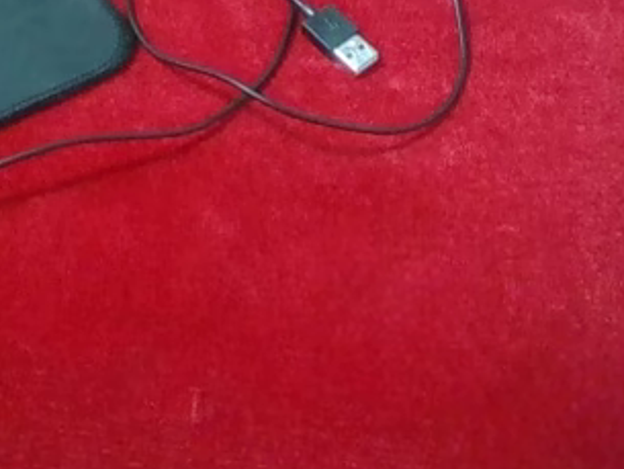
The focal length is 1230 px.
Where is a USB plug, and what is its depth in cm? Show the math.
Position in the image: (332, 31)
Edge pixels: (313, 12), (369, 69)
Span in pixels = √((369 − 313)² + (69 − 12)²) = 80 px
Actual span ≈ 3.2 cm
Distance from the camera = focal length × actual span / span in pixels = 1230 × 3.2 / 80 = 49.2 cm
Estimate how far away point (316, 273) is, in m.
0.40
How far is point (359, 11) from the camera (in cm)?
47.5
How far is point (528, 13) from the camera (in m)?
0.47
